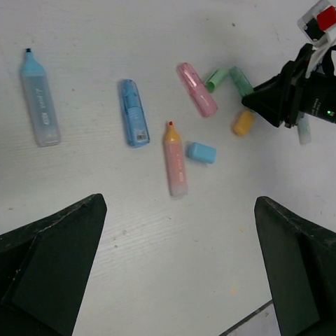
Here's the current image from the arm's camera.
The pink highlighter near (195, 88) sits 0.398 meters from the camera.
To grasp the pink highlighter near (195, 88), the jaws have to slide right.
